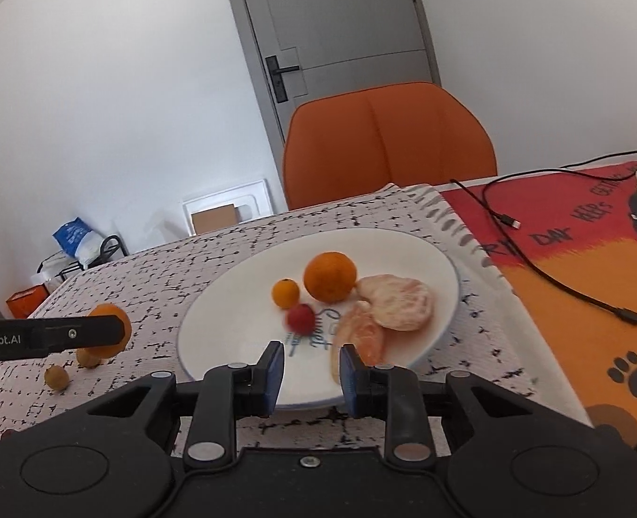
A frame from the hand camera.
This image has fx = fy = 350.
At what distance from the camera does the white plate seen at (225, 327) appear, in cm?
27

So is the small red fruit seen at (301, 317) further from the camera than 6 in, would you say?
yes

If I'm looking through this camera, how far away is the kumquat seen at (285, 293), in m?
0.29

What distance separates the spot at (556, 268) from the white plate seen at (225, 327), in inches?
12

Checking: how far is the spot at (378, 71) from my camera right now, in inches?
59

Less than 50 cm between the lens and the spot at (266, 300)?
yes

